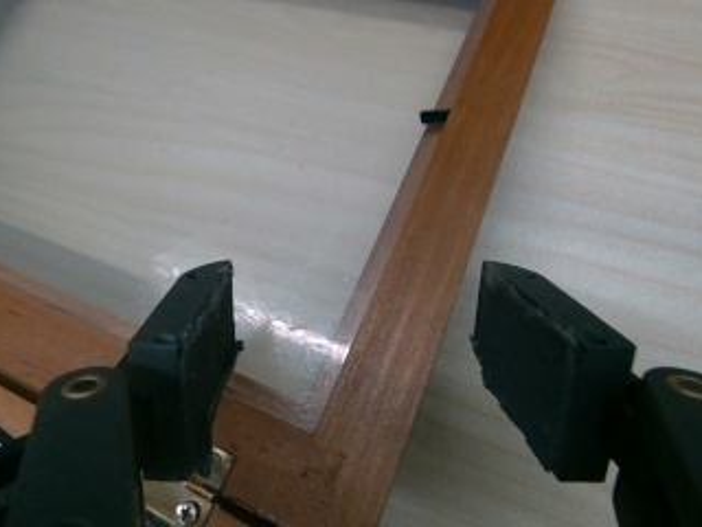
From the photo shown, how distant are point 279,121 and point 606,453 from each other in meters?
0.149

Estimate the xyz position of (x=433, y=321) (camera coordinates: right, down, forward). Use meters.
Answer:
(0.018, 0.013, 0.107)

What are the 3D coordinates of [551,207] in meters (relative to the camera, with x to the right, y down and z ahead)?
(0.063, -0.018, 0.156)

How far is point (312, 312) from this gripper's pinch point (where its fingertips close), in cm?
4.4

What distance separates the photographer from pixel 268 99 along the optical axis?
0.602 feet

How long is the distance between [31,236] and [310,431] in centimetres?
14.8

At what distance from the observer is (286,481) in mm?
92

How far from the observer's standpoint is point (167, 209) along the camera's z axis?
174 mm

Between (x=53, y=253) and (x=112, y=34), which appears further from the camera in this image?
(x=112, y=34)

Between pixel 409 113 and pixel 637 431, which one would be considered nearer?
pixel 637 431

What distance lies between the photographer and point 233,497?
9.1 cm

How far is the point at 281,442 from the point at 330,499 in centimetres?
1.4

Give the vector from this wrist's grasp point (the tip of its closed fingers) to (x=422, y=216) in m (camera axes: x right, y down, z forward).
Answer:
(0.017, -0.018, 0.008)

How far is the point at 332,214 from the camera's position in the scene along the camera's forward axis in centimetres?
16.4

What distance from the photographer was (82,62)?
20.4cm

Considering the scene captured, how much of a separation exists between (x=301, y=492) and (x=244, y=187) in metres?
0.113

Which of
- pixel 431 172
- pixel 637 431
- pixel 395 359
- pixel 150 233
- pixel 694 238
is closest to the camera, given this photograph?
pixel 637 431

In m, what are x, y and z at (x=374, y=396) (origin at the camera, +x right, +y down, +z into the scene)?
(0.005, 0.028, 0.100)

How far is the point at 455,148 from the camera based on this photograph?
12.9 cm

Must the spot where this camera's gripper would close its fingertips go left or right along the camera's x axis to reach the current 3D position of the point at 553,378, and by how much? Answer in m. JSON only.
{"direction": "right", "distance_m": 0.031}

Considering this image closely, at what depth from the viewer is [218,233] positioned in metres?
0.167

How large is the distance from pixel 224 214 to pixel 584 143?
4.88 inches

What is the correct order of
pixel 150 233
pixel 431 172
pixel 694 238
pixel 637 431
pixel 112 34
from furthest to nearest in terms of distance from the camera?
pixel 112 34, pixel 150 233, pixel 694 238, pixel 431 172, pixel 637 431

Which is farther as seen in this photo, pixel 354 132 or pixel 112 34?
pixel 112 34

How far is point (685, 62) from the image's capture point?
6.55 inches

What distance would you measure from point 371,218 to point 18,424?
113 millimetres

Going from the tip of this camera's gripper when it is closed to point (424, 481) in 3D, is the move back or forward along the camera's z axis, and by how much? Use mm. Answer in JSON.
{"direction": "forward", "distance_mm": 22}
